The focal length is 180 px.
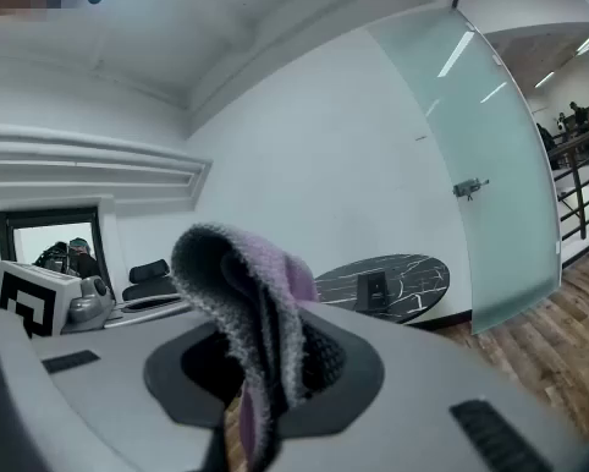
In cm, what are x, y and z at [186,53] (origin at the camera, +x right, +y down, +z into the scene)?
(-120.6, -212.1, 129.8)

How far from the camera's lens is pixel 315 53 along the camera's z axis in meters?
1.160

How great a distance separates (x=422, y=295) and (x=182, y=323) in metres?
0.835

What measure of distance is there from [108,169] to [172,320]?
1.902 meters

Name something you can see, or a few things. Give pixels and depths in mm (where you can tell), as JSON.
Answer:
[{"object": "phone", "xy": [373, 290], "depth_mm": 741}, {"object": "cloth", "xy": [253, 316]}]

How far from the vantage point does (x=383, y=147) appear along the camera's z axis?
3.866ft

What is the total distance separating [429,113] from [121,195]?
256.5cm

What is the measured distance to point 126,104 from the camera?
46.81 inches

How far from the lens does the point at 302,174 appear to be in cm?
144.1

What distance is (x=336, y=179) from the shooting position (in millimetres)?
1350

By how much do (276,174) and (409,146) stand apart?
105.1cm

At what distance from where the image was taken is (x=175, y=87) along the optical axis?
5.441 feet

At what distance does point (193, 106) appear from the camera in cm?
182.9

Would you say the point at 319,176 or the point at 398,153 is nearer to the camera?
the point at 398,153

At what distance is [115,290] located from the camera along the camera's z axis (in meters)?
1.069

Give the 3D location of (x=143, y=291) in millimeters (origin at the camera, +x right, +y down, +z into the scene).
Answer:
(-1107, 458, 1109)

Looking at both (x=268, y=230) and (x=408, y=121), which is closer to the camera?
(x=408, y=121)
